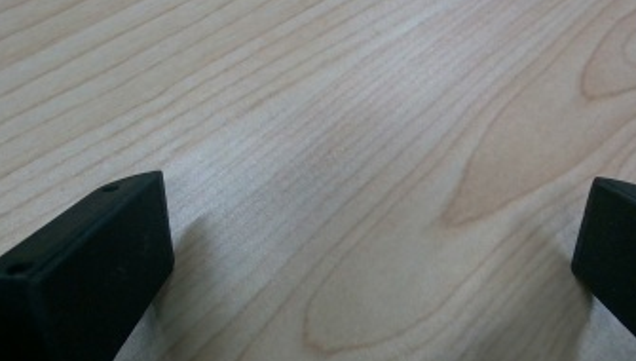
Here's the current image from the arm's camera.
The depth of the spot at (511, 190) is 10.1 cm.
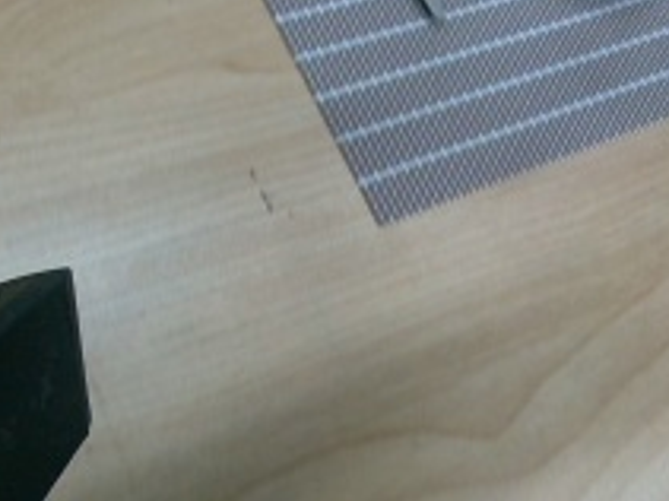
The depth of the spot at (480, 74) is 18.8 cm.
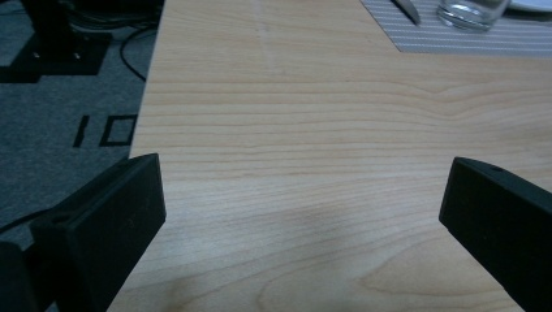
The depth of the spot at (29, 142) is 92.5 cm.
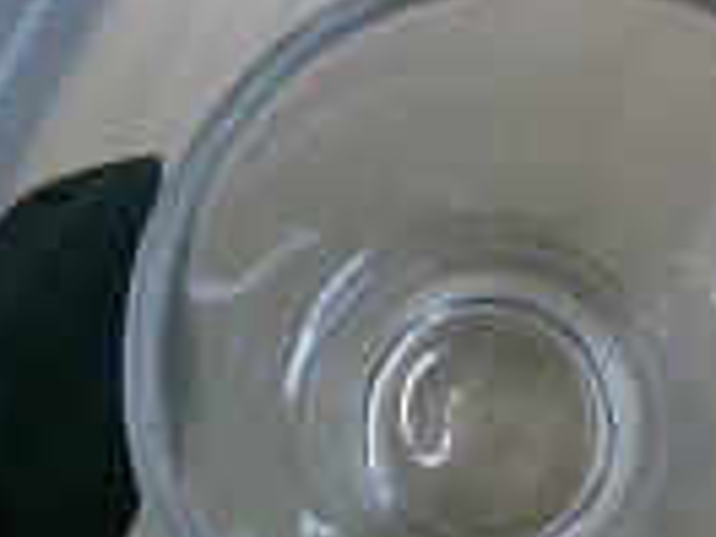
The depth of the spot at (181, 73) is 22.7 cm.
